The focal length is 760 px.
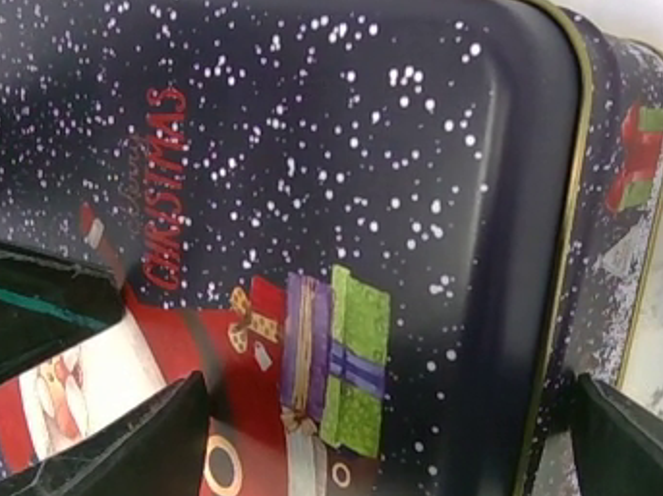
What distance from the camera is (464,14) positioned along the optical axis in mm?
103

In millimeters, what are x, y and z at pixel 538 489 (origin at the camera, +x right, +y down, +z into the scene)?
(36, 42, 126)

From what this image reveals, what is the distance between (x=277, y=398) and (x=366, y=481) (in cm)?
2.4

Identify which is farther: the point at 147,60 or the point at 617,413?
the point at 147,60

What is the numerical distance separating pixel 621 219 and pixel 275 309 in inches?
2.44

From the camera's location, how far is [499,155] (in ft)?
0.332

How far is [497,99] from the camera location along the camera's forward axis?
10.0cm

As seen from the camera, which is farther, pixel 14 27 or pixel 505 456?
pixel 14 27

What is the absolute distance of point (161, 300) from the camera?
160 millimetres

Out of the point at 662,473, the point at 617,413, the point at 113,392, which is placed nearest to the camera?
the point at 662,473

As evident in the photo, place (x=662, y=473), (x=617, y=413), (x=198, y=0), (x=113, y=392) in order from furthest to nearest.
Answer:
(x=113, y=392) → (x=198, y=0) → (x=617, y=413) → (x=662, y=473)

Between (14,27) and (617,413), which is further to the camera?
(14,27)

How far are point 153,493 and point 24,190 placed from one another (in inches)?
4.16

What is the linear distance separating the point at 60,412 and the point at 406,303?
4.69 inches

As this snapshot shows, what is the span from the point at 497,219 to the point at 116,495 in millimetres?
63

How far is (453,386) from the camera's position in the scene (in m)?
0.111

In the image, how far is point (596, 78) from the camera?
10.5cm

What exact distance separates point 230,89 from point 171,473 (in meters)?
0.066

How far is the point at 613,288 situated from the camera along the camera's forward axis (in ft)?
0.433

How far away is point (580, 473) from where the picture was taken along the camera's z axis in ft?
0.444

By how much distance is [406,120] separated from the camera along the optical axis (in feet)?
0.361

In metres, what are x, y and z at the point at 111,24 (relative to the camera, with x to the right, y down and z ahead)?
(-0.045, -0.045, 0.161)

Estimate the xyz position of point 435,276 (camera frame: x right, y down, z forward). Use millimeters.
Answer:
(15, 4, 110)
